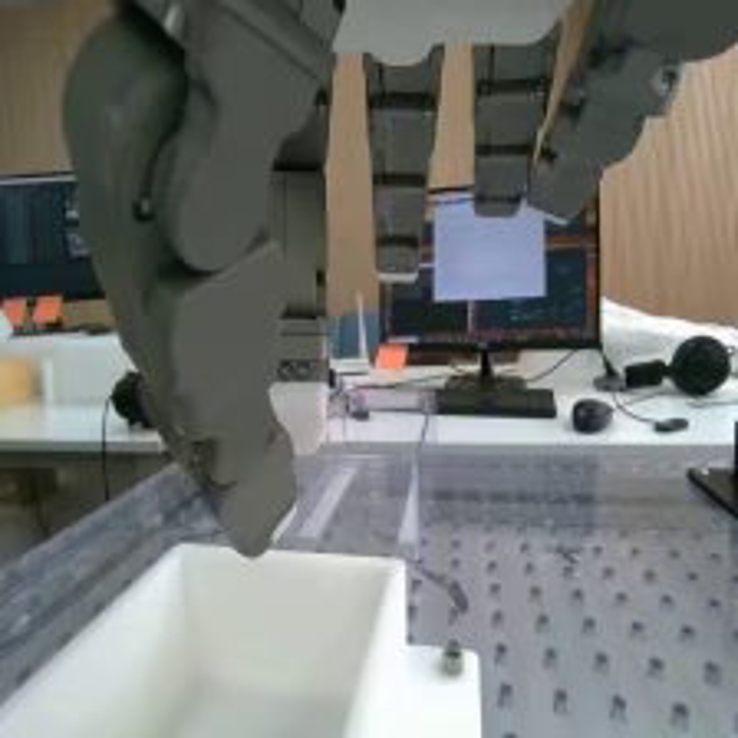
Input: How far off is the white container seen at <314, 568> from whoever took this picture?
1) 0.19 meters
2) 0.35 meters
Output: 1
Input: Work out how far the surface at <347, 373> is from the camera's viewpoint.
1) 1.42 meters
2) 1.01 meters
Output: 1
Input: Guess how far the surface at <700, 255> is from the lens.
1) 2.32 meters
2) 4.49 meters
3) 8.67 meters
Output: 1
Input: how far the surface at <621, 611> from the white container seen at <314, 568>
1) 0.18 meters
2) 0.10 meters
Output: 1
